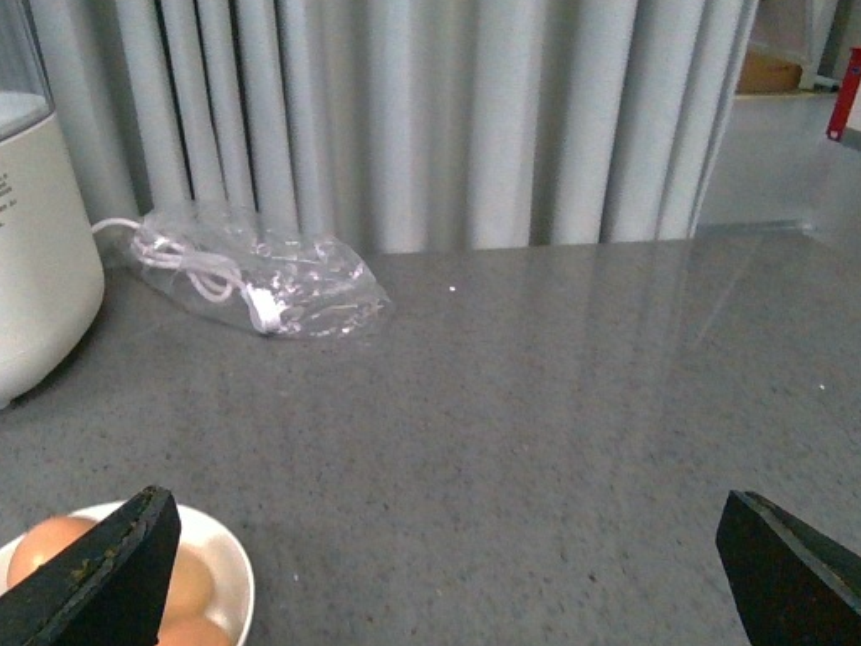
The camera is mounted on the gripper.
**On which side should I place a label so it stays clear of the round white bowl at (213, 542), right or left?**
Right.

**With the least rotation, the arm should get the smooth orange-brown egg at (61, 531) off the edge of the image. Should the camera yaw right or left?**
Right.

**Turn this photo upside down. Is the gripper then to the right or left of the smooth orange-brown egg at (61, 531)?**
Left.

